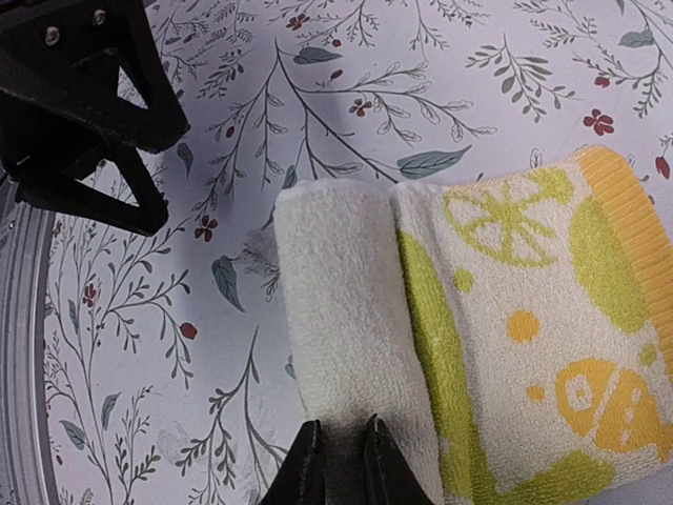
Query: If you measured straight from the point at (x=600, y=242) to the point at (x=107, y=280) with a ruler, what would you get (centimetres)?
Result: Around 25.9 cm.
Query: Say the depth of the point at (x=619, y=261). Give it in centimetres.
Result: Around 10.4 cm.
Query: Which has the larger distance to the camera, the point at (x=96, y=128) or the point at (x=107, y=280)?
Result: The point at (x=107, y=280).
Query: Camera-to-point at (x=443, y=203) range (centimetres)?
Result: Around 13.6 cm.
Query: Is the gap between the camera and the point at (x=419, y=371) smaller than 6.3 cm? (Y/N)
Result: N.
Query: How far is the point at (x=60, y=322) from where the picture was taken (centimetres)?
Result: Around 19.9 cm.
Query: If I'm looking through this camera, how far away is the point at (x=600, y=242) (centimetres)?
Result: Around 10.9 cm.
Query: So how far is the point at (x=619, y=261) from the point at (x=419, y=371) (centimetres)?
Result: Around 8.5 cm.
